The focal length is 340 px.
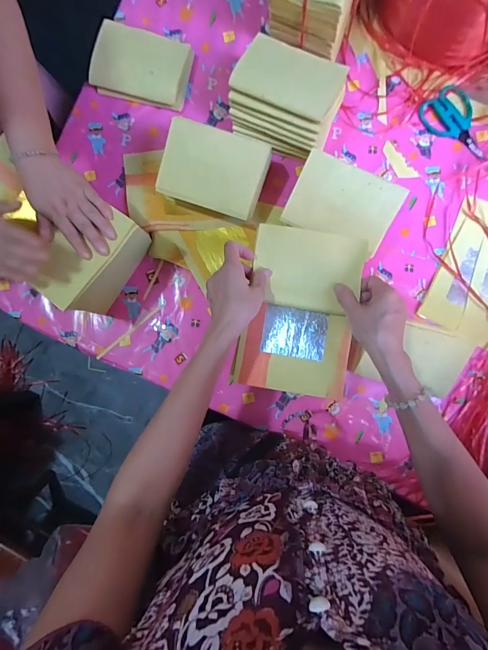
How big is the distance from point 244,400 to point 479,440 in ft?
1.335

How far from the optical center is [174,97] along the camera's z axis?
60.6 centimetres

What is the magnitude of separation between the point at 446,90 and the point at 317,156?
31.7 cm

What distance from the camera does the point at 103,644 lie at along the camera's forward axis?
22.2cm

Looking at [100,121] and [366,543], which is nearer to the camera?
[366,543]

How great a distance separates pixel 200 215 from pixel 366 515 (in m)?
0.527

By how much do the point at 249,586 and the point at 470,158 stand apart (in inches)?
29.09

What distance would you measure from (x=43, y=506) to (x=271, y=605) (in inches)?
57.97

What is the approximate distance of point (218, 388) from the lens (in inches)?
24.38

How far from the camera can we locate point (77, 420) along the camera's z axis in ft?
4.471

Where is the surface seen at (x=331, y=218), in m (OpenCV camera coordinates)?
(0.140, -0.171, 0.550)

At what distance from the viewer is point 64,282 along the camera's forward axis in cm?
48.7

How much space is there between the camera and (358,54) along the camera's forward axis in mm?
628

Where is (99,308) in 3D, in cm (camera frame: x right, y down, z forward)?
(-25.8, -2.9, 61.2)

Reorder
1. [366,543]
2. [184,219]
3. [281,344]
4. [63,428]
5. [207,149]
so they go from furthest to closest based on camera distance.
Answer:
[63,428], [184,219], [207,149], [281,344], [366,543]

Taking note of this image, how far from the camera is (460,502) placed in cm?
35.7

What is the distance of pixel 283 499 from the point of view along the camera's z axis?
12.42 inches

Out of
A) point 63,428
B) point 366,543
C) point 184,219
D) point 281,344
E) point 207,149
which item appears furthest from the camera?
point 63,428

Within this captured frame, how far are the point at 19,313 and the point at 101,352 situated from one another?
175 millimetres

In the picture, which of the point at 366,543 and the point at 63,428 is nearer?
the point at 366,543

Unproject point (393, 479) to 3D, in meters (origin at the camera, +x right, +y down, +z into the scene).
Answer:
(0.258, 0.266, 0.592)

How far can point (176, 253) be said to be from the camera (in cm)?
61.7

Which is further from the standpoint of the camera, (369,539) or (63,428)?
(63,428)
